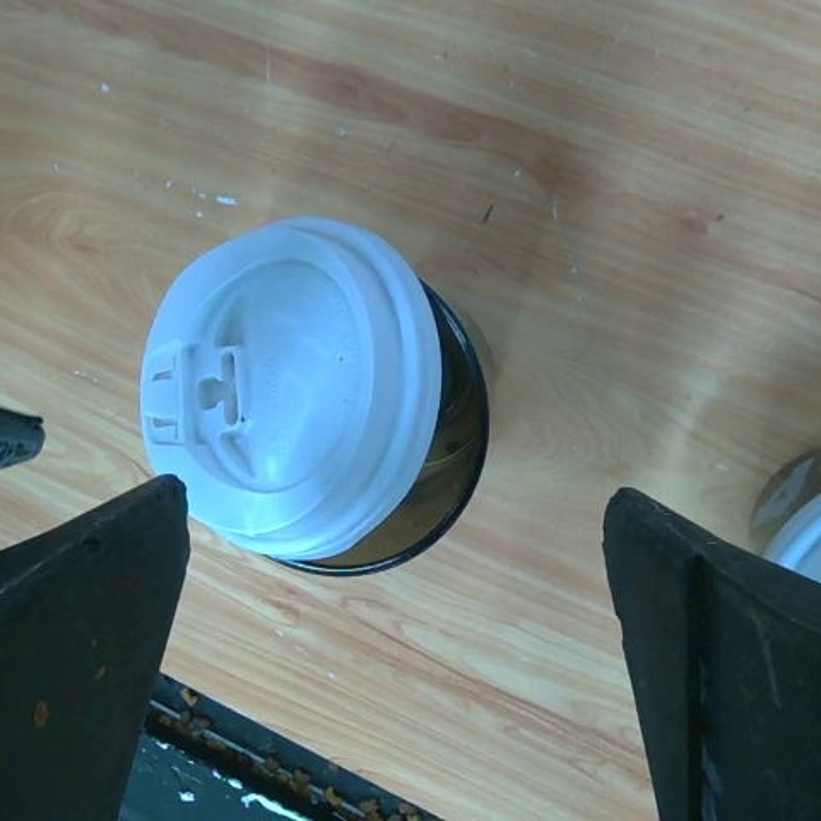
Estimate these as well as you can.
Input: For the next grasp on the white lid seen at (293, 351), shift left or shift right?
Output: left
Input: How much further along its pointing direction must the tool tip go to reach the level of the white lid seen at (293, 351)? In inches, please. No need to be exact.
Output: 2
